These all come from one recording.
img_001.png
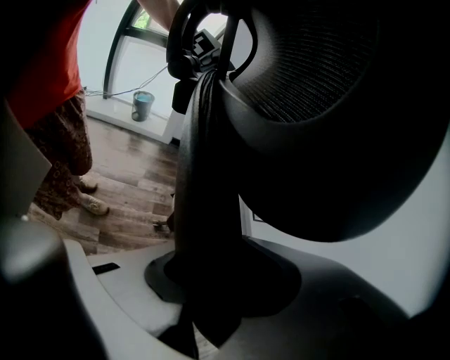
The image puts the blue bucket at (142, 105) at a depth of 0.807 m.
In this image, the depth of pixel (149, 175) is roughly 0.898 m.
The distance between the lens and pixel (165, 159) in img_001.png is 1.085 m.
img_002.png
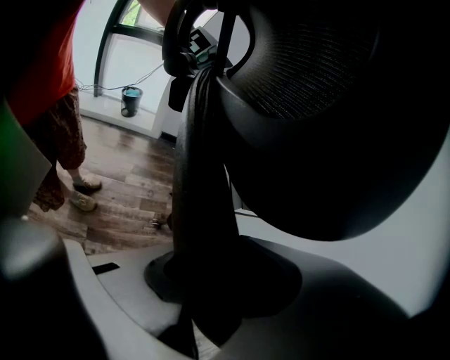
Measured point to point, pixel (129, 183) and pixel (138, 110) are 0.943 m apart.
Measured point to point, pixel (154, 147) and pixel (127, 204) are 0.677 m apart.
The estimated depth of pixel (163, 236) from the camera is 0.752 m.
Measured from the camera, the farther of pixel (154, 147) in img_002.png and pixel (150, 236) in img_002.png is pixel (154, 147) in img_002.png.
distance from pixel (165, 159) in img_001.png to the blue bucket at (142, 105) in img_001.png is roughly 0.646 m
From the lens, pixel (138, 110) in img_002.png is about 0.947 m away.
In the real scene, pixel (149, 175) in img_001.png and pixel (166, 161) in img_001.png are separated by 0.255 m, point to point.
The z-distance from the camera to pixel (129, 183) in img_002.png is 0.734 m.
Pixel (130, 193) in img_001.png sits 0.712 m from the camera.
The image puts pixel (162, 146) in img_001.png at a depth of 1.132 m.
